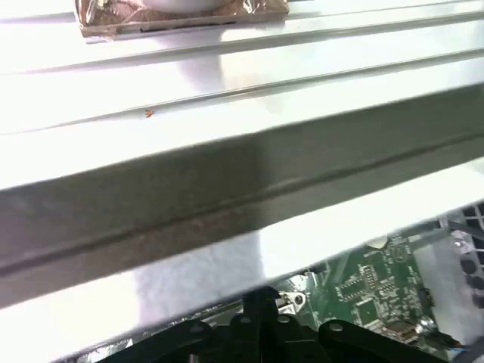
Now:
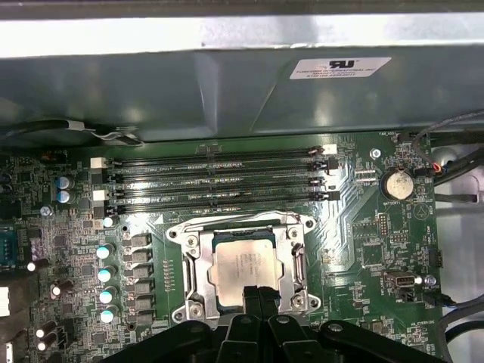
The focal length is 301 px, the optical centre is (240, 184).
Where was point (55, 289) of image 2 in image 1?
out of view
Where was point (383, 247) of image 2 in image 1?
[376, 301]
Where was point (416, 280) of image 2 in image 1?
[417, 330]
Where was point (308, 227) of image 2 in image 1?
[299, 303]
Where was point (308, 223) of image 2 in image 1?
[297, 299]
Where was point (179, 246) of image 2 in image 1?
out of view
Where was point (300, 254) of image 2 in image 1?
hidden
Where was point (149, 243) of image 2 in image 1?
out of view
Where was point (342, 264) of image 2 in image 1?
hidden
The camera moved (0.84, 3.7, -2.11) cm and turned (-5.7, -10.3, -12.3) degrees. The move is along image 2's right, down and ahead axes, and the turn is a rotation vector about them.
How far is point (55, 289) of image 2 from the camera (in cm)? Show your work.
In image 1: out of view, so can't triangulate
Estimated depth ≈ 18.6 cm
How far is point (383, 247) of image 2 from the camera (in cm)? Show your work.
In image 1: (376, 301)
Lens distortion: small
With the camera's turn undone = (376, 301) rotated by (5.7, 10.3, 12.3) degrees = (412, 310)
Parallax in y = 310 - 247 = 63 px
Pixels from centre = 310 - 184 = 126 px
Depth = (focal length * move down - pixels from centre * move ahead) / parallax = (301 * 3.7 - 126 * (-2.11)) / 63 = (1113.7 - (-265.86)) / 63 = 1379.56 / 63 = 21.9 cm
